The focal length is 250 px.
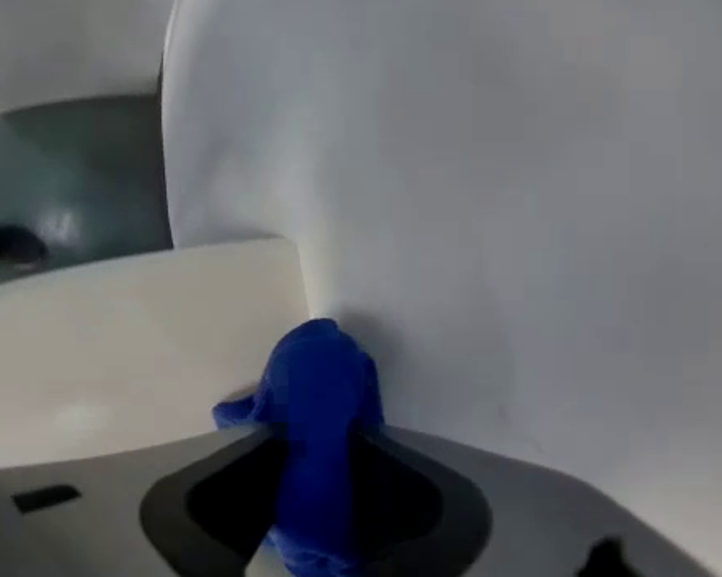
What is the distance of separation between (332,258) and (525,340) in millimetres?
93

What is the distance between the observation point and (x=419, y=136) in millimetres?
85

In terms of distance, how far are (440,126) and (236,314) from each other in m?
0.123

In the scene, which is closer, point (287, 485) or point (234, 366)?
point (287, 485)

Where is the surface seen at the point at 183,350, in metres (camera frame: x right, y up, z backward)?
(-0.083, -0.029, -0.097)

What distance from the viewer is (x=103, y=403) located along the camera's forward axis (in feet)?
0.222

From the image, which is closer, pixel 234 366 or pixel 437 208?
pixel 437 208

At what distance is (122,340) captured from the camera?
77 mm

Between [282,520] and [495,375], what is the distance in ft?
0.339

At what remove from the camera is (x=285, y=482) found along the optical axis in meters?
0.084

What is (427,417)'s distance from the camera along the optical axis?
104 mm

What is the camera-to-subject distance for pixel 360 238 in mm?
114

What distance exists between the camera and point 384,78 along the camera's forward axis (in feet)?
0.284

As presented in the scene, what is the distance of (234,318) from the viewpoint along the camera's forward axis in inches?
4.58

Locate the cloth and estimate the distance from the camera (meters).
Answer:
(317, 393), 0.095 meters

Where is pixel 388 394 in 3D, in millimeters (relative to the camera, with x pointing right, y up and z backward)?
(14, -52, -118)

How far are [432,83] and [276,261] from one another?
0.366 feet
